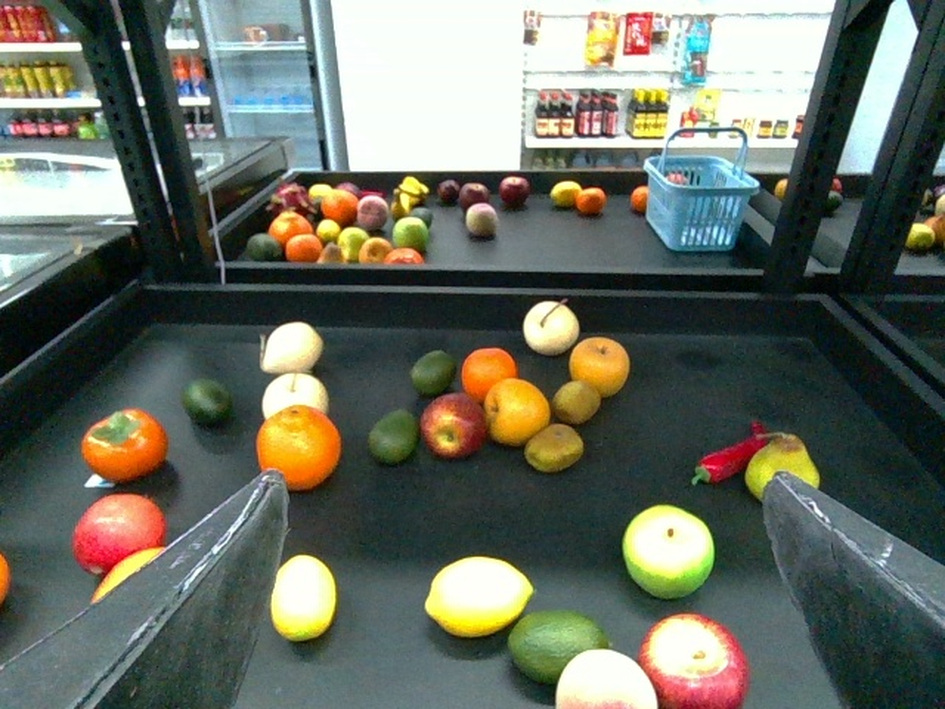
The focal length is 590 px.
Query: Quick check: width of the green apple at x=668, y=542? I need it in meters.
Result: My estimate is 0.082 m.
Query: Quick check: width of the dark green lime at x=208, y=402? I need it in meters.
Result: My estimate is 0.063 m.
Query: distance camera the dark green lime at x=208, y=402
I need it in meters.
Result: Maybe 0.768 m.
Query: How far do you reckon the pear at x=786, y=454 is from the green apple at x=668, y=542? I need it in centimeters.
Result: Close to 19.0 cm.
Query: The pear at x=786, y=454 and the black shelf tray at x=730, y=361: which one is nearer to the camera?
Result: The pear is nearer.
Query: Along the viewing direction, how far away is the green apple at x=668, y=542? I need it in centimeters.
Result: 54.3 cm or so.
